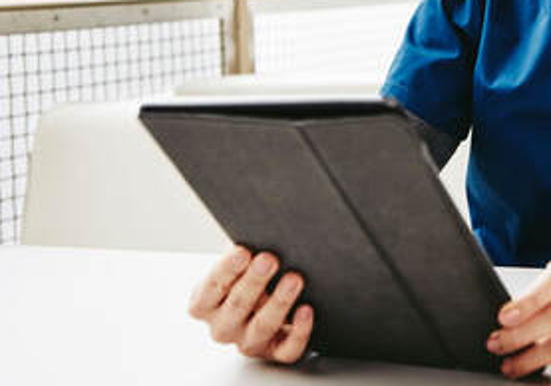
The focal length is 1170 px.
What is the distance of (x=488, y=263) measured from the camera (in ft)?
2.09

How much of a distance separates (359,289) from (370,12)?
2.66m

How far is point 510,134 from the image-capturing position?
113 cm

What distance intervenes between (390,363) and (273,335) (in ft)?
0.24

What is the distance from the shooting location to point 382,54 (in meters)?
3.34

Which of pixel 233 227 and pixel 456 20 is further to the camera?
pixel 456 20

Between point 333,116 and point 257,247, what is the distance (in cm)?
16

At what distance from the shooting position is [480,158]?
1169mm

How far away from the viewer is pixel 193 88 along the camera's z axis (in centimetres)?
206

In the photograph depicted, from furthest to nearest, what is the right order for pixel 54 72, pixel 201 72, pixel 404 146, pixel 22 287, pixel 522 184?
pixel 201 72
pixel 54 72
pixel 522 184
pixel 22 287
pixel 404 146

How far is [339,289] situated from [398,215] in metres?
0.08

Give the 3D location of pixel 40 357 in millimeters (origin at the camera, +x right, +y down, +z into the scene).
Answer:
(-150, 104, 768)

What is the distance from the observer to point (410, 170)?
2.00 feet

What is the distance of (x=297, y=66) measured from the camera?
9.53 ft

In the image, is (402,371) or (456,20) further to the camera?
(456,20)

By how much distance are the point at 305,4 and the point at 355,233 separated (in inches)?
88.5

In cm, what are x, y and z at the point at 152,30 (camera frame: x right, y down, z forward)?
(-25, -33, 238)

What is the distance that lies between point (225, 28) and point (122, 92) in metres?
0.34

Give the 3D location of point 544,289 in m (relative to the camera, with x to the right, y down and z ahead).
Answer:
(0.15, 0.05, 0.66)

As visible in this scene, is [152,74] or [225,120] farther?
[152,74]

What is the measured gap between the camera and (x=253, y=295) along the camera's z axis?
0.72 meters

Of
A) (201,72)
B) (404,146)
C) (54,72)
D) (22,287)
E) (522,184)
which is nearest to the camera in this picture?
(404,146)

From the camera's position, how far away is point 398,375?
2.31 feet
